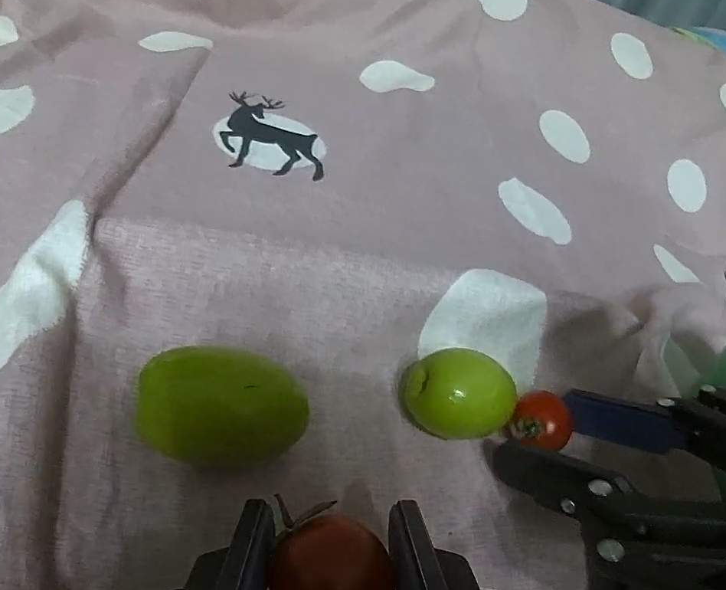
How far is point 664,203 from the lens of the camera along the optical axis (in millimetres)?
500

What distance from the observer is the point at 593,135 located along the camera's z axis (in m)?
0.486

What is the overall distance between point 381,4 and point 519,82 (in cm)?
16.6

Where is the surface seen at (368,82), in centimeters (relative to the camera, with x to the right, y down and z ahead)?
(0.8, -19.4, 39.8)

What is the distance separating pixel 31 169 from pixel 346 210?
6.47 inches

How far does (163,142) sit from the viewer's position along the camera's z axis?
23.0 cm

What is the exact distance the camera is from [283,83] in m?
0.342

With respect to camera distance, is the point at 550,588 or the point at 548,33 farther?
the point at 548,33

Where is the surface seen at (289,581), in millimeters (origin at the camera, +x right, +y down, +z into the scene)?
(-16, 62, 89)

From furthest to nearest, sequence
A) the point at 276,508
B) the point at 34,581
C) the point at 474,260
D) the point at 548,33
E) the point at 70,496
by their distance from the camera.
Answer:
1. the point at 548,33
2. the point at 474,260
3. the point at 276,508
4. the point at 70,496
5. the point at 34,581

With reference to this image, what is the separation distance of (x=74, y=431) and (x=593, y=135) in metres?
0.561

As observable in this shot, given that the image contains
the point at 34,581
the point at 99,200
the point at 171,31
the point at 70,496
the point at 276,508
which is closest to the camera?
the point at 34,581

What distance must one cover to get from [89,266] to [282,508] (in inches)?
3.86

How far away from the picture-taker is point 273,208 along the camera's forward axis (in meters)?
0.221

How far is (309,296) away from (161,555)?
100 mm

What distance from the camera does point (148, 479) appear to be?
12.0 cm

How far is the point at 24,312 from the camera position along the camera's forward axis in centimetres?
11.1

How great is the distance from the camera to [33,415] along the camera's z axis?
0.313 feet

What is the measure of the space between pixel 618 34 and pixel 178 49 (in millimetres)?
518

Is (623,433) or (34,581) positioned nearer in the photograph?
(34,581)

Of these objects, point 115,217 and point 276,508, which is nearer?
point 276,508

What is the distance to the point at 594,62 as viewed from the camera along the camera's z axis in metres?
0.482

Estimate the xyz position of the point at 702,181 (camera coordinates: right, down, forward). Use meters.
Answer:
(0.447, -0.176, 0.500)
